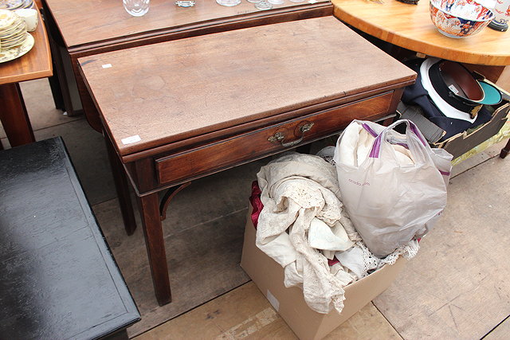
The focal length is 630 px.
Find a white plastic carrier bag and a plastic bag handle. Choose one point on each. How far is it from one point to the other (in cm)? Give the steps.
White plastic carrier bag: pixel (390, 183), depth ≈ 179.0 cm
Plastic bag handle: pixel (388, 128), depth ≈ 181.9 cm
Offset in the image plane ≈ 15.9 cm
Depth offset = 181.9 - 179.0 = 2.9 cm
Total distance = √(offset in the image plane² + depth offset²) = √(15.9² + 2.9²) = 16.2 cm
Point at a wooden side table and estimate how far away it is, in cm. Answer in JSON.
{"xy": [231, 107], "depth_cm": 177.7}
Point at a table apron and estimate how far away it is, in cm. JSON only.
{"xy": [266, 139], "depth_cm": 185.5}
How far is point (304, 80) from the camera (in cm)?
191.9
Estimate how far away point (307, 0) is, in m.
2.380
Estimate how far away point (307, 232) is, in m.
1.856
